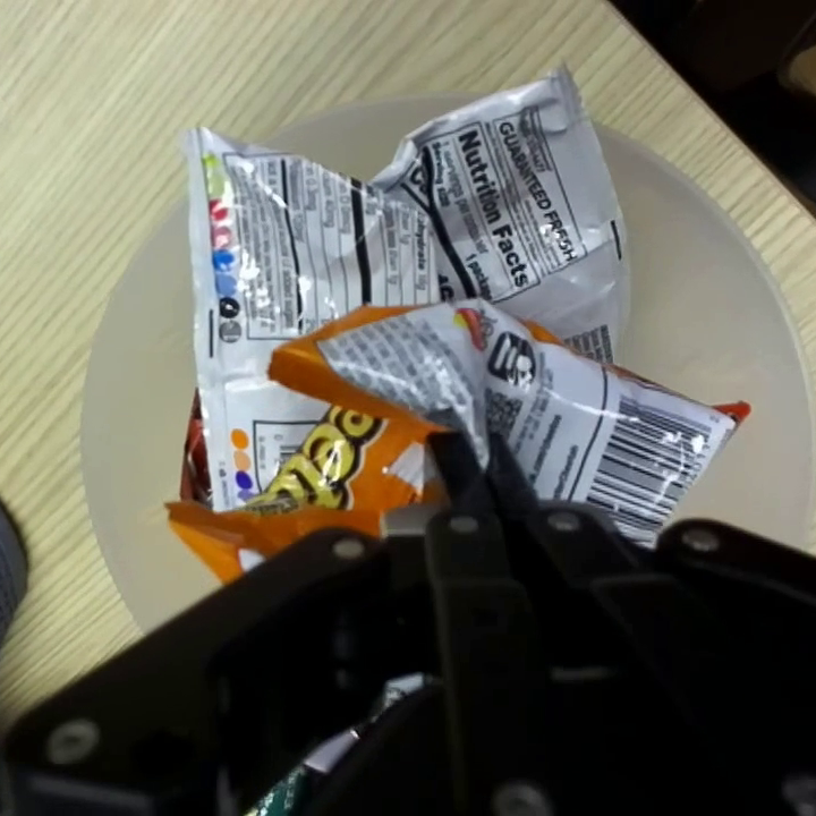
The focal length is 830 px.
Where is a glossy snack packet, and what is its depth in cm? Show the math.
Position in the image: (432, 366)
Opposite edges: (323, 328), (698, 475)
Apparent size = √((698 - 323)² + (475 - 328)²) = 403 px
Real size ≈ 8.3 cm
Depth = focal length · real size / apparent size = 830 · 8.3 / 403 = 17.1 cm
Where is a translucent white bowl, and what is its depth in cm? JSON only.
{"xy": [710, 341], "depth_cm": 29.2}
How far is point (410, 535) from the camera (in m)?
0.13
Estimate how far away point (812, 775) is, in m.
0.07
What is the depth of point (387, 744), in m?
0.09
